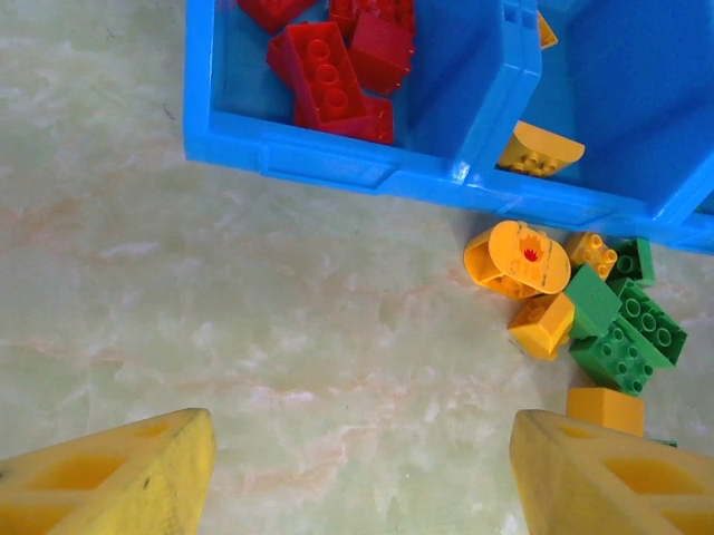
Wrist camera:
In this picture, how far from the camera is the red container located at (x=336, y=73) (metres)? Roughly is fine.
Around 0.25 m
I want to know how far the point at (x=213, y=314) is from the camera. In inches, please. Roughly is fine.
Around 10 in
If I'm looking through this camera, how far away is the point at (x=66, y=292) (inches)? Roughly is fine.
Around 9 in
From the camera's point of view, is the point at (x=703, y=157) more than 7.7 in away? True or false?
True
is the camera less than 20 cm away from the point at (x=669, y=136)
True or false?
False
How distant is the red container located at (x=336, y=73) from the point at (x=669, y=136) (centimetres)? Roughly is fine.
Around 22 cm
